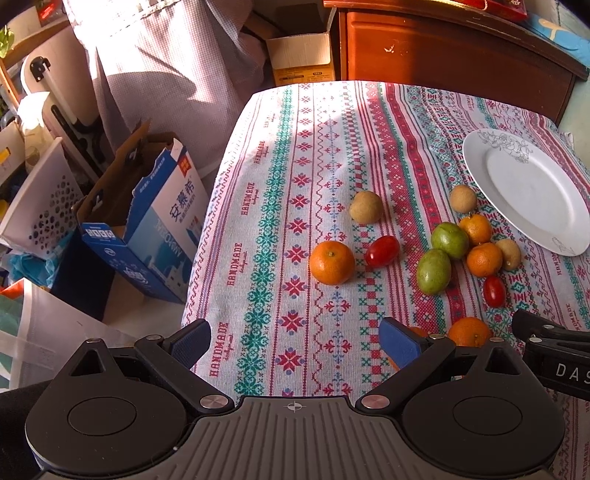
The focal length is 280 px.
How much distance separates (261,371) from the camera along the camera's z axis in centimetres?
17.0

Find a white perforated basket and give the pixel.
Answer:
(41, 196)

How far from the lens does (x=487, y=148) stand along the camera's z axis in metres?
0.269

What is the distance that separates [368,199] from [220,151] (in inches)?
17.63

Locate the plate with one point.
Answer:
(531, 192)

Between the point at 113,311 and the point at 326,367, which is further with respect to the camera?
the point at 113,311

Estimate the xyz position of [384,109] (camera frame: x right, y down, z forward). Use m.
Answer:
(0.122, -0.202, 0.332)

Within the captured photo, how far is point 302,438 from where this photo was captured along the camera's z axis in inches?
1.92

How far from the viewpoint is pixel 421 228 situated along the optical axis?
22.9 cm

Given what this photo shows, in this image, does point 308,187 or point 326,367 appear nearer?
point 326,367

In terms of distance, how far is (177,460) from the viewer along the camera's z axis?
39mm

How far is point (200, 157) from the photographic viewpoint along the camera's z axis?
555 millimetres

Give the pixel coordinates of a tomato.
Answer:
[382,251]

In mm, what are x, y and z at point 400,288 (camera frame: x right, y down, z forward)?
(80, 25, 201)

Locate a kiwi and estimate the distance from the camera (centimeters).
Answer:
[366,207], 21.8 centimeters

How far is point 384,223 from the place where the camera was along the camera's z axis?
0.233 meters

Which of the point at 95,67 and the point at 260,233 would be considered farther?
the point at 95,67

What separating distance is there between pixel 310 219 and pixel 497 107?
408mm

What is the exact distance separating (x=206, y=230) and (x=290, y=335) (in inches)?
4.94

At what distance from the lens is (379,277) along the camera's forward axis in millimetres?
207

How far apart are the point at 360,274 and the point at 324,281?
32 millimetres

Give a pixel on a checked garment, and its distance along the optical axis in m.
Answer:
(166, 63), 0.374 m
